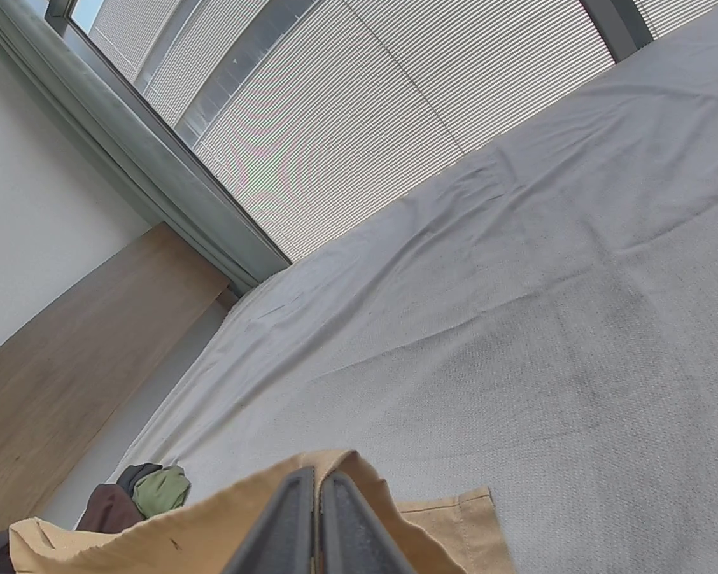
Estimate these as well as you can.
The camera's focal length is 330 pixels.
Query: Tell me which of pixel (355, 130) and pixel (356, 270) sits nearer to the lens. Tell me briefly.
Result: It looks like pixel (356, 270) is nearer.
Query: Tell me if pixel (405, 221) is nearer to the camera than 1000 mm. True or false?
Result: True.
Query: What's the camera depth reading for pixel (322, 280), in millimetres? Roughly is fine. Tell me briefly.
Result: 803 mm or so.
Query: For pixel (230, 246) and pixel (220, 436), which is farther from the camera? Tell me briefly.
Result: Probably pixel (230, 246).
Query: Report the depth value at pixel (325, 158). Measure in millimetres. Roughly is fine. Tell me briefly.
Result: The depth is 1093 mm.
